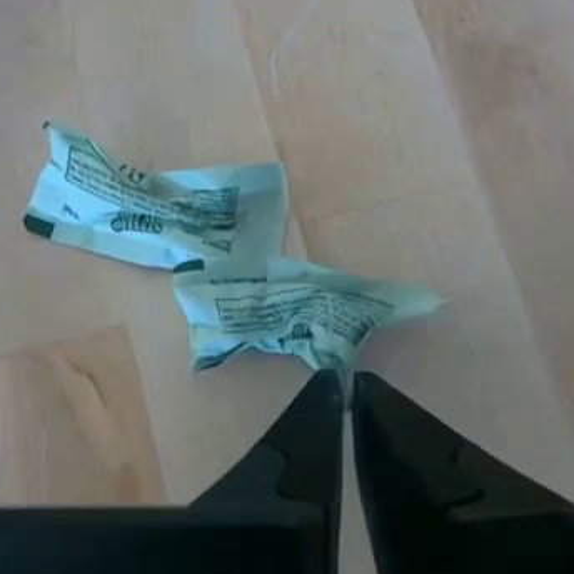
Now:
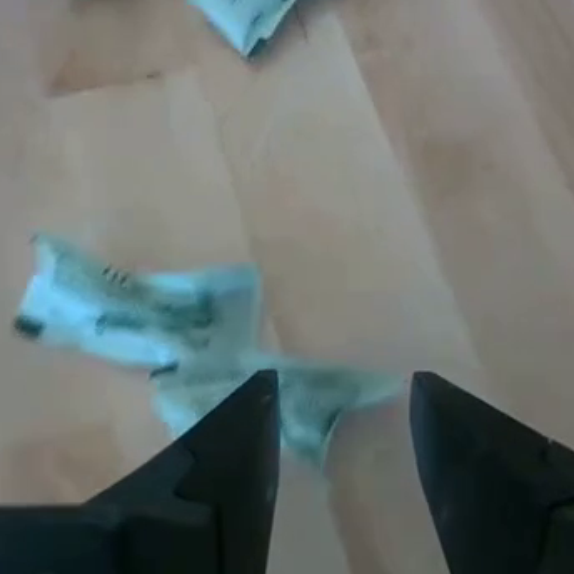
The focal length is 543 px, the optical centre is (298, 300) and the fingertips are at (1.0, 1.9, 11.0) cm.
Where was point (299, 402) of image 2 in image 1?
[328, 315]
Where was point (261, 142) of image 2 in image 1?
[288, 37]
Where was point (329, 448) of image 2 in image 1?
[360, 358]
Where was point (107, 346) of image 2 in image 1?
[123, 246]
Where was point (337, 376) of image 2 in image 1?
[369, 292]
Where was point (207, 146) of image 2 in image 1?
[229, 38]
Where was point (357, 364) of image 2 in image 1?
[389, 275]
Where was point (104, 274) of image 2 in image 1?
[120, 170]
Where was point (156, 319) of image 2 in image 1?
[175, 220]
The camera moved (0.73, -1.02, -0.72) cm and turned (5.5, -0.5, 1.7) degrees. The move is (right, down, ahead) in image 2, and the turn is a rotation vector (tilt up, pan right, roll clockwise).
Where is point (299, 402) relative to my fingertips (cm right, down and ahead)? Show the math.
In image 1: (328, 315)
Lens distortion: small
Corrected for the turn = (328, 315) rotated by (-5.5, 0.5, -1.7) degrees = (334, 367)
Shift in x = 334 - 299 = 35 px
Pixels from centre = 334 - 298 = 36 px
Depth = (focal length * move right - pixels from centre * move ahead) / shift = (543 * 0.73 - 36 * (-0.72)) / 35 = (396.39 - (-25.92)) / 35 = 422.31 / 35 = 12.1 cm
Right of the camera = (x - centre x) * depth / focal length = (299 - 298) * 12.1 / 543 = 0.0 cm
Down from the camera = (y - centre y) * depth / focal length = (402 - 300) * 12.1 / 543 = 2.3 cm
Offset = (right, down, depth) - fingertips = (0.0, 2.3, 12.1) - (1.0, 1.9, 11.0) = (-1.0, 0.4, 1.1) cm
Between the fingers? maybe
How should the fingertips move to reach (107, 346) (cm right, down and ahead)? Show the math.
In image 1: (123, 246)
Lens distortion: small
Corrected for the turn = (123, 246) rotated by (-5.5, 0.5, -1.7) degrees = (128, 303)
Shift in y = 303 - 346 = -43 px
Pixels from centre = 303 - 300 = 3 px
Depth = (focal length * move down - pixels from centre * move ahead) / shift = (543 * (-1.02) - 3 * (-0.72)) / (-43) = (-553.86 - (-2.16)) / (-43) = -551.7 / (-43) = 12.8 cm
Right of the camera = (x - centre x) * depth / focal length = (107 - 298) * 12.8 / 543 = -4.5 cm
Down from the camera = (y - centre y) * depth / focal length = (346 - 300) * 12.8 / 543 = 1.1 cm
Offset = (right, down, depth) - fingertips = (-4.5, 1.1, 12.8) - (1.0, 1.9, 11.0) = (-5.5, -0.8, 1.8) cm
Between the fingers? no
